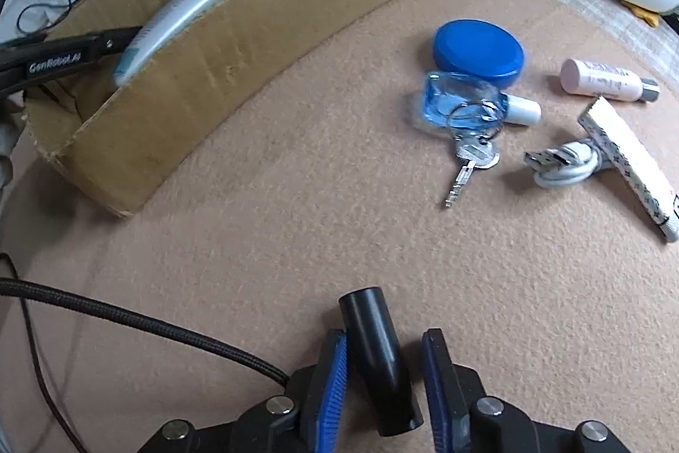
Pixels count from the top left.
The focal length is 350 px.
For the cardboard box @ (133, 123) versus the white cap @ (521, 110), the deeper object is the white cap.
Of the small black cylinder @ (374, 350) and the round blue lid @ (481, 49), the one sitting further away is the round blue lid.
